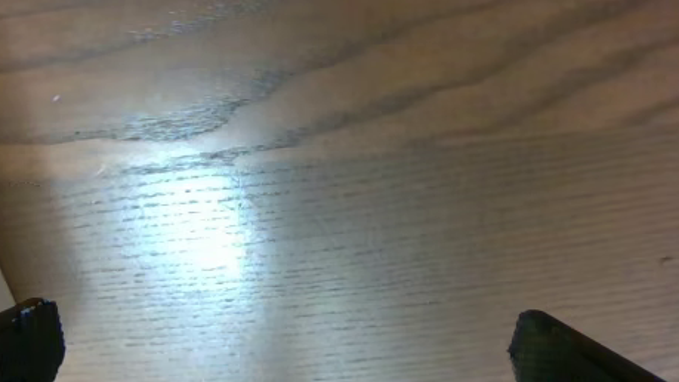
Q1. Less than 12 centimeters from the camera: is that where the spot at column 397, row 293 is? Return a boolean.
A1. False

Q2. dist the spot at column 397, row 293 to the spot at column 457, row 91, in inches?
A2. Roughly 3.7 inches.

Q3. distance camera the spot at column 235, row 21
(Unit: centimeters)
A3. Roughly 15.8 centimeters.

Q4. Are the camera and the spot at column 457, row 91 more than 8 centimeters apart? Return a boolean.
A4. True

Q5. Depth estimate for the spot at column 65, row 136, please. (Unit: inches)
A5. Roughly 6.8 inches.

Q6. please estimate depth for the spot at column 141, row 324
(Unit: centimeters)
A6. Roughly 22.2 centimeters.

